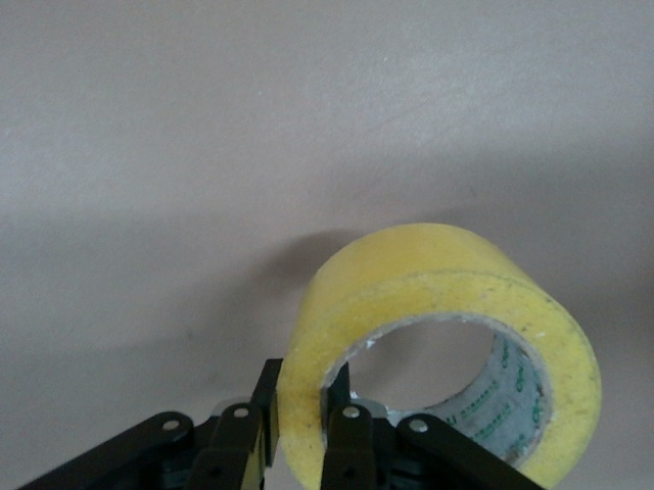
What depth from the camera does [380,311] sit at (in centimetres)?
12.1

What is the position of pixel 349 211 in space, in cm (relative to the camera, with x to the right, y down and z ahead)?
(1.1, -2.1, 22.7)

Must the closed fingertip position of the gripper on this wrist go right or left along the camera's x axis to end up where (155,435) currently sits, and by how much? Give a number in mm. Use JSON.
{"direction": "left", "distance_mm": 37}

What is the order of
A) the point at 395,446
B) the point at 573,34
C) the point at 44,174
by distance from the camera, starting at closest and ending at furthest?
the point at 395,446 < the point at 44,174 < the point at 573,34

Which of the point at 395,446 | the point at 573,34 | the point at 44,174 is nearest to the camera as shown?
the point at 395,446

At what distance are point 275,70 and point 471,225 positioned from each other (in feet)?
0.473

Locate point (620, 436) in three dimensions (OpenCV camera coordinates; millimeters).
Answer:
(220, 142, 298)

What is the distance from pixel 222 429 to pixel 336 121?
0.164 meters

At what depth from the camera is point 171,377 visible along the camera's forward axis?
229 millimetres

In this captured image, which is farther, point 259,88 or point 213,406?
point 213,406

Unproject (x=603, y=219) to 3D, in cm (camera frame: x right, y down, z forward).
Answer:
(18.0, -1.9, 25.8)

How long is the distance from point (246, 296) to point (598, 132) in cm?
23.8

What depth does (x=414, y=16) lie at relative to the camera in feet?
0.700

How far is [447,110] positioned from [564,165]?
0.087m

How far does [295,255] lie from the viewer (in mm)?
227

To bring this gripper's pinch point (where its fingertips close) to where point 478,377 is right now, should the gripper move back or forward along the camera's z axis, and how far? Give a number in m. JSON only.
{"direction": "forward", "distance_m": 0.024}

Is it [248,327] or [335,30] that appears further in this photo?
[248,327]

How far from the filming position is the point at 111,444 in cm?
10.2

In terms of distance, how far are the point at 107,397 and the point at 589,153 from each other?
0.326 meters

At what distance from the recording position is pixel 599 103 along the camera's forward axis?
9.51 inches

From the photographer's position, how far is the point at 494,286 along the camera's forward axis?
0.379 ft

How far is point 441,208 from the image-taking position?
23.7 centimetres

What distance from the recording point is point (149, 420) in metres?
0.113

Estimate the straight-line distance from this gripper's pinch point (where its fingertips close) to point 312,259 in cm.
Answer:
8.6

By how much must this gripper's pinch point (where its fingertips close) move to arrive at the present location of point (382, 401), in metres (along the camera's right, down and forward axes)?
(0.044, 0.036, 0.091)

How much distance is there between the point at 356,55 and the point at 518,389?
0.589 feet

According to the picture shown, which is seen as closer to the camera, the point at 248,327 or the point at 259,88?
the point at 259,88
